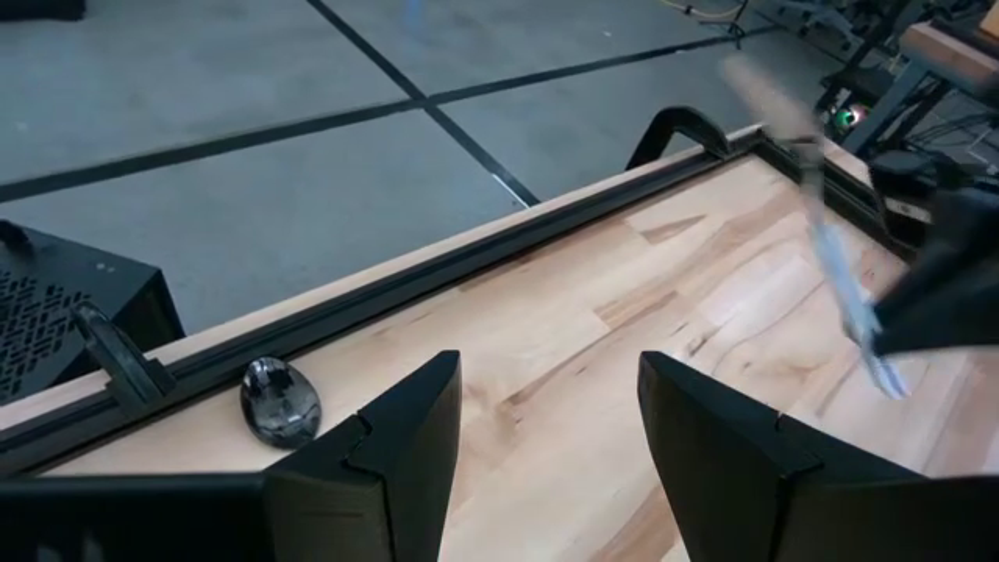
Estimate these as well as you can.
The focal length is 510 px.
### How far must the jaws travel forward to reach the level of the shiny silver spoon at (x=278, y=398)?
138mm

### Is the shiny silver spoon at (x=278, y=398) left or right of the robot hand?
left

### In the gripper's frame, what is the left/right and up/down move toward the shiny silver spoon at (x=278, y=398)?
left 133mm, down 95mm

